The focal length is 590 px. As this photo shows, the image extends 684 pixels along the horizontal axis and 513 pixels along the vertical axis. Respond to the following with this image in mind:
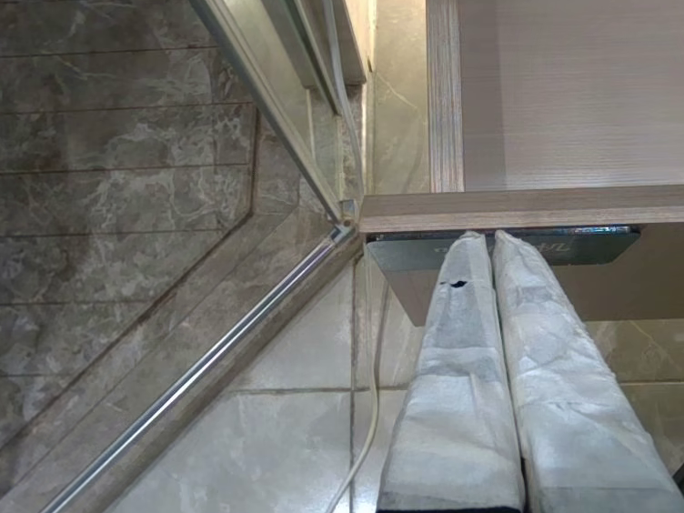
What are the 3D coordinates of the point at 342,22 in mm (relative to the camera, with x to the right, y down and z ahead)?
(3, -231, 601)

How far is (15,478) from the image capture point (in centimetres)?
65.7

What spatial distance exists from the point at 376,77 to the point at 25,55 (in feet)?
1.417

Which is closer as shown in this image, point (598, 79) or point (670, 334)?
point (598, 79)

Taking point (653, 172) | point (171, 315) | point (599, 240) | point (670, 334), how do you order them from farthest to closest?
point (171, 315) > point (670, 334) > point (653, 172) > point (599, 240)

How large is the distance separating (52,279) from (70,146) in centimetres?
16.3

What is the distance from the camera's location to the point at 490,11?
1.527 ft

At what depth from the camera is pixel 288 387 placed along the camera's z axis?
0.664 meters

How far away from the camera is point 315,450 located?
639 millimetres

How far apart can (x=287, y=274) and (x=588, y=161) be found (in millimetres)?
359

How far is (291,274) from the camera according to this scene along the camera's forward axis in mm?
670

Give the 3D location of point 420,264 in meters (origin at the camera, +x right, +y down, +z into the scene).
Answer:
(0.033, 0.003, 0.244)

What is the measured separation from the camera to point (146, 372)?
0.660 m

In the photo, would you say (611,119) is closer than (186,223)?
Yes

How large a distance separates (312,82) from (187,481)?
43.7 cm

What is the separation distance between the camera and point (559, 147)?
1.391ft

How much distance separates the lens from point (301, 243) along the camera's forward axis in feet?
2.233
